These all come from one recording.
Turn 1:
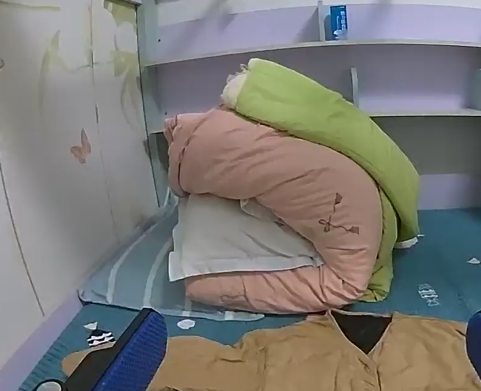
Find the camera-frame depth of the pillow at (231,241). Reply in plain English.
In this image, the depth of the pillow at (231,241) is roughly 86.3 centimeters.
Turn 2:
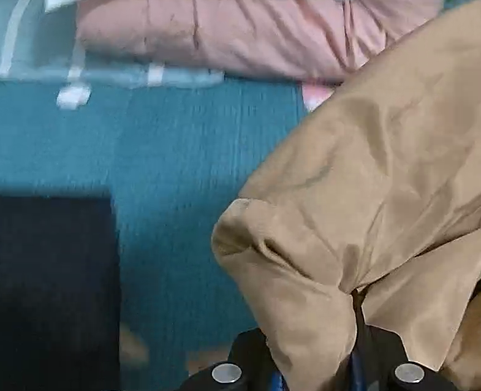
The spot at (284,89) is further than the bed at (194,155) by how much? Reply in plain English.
Compared with the bed at (194,155), the spot at (284,89) is farther from the lens by 7.7 centimeters.
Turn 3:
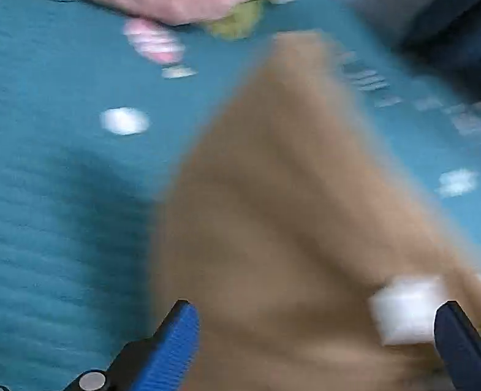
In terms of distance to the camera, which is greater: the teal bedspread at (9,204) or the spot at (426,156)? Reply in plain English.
When the teal bedspread at (9,204) and the spot at (426,156) are compared by camera distance, the farther is the spot at (426,156).
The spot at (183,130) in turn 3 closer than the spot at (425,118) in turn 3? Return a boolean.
true
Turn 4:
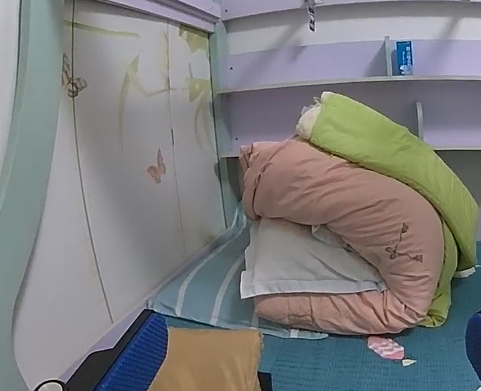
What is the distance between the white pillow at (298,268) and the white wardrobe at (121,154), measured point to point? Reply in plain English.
The estimated distance from the white wardrobe at (121,154) to the white pillow at (298,268) is 53.6 centimeters.
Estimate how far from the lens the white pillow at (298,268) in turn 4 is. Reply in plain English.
Looking through the camera, the white pillow at (298,268) in turn 4 is about 89.1 centimeters away.
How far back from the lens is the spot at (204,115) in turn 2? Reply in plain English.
The depth of the spot at (204,115) in turn 2 is 41.4 centimeters.
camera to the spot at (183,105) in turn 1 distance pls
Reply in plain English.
The range from the camera to the spot at (183,105) in turn 1 is 138.4 centimeters.
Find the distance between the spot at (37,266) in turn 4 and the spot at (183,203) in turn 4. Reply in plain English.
A straight line from the spot at (37,266) in turn 4 to the spot at (183,203) in turn 4 would be 61.1 centimeters long.
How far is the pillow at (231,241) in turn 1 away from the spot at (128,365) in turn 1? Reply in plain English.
Measured point to point, the pillow at (231,241) in turn 1 and the spot at (128,365) in turn 1 are 77.4 centimeters apart.
